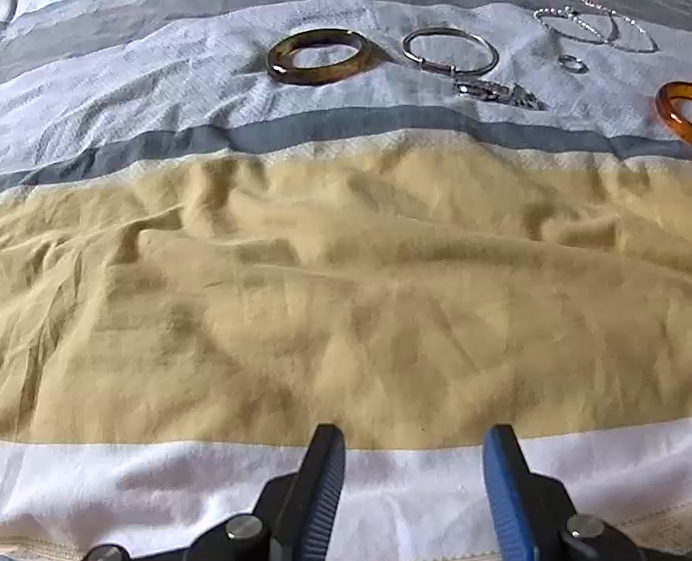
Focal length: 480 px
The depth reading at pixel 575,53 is 31.7cm.
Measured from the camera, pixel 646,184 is 23.4cm away.
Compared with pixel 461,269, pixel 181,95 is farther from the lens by 10.8cm.
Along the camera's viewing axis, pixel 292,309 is 19.9cm out.
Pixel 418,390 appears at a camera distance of 17.4cm.
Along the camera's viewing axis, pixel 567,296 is 18.9cm out.
